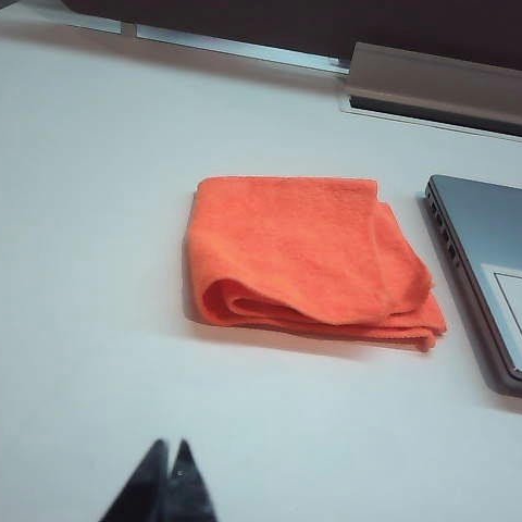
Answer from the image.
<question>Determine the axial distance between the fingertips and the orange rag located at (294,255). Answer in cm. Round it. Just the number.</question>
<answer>23</answer>
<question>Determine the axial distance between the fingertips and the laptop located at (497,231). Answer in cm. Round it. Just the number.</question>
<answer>28</answer>
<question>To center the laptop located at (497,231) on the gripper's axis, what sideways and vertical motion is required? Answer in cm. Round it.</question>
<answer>right 22, down 8</answer>
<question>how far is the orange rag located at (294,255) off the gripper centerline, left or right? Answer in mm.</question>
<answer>right 57</answer>
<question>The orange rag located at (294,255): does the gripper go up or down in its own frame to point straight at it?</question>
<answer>down</answer>
